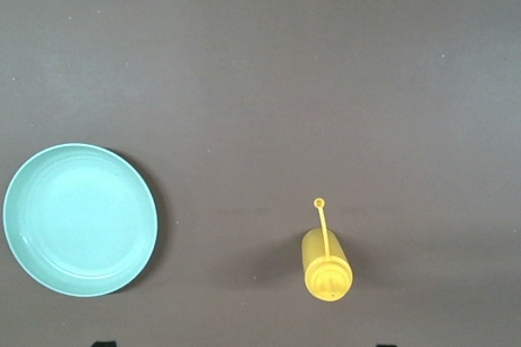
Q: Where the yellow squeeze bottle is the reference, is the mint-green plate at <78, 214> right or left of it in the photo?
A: left
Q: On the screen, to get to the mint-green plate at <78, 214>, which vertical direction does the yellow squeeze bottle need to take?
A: up
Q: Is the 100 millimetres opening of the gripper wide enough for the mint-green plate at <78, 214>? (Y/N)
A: N
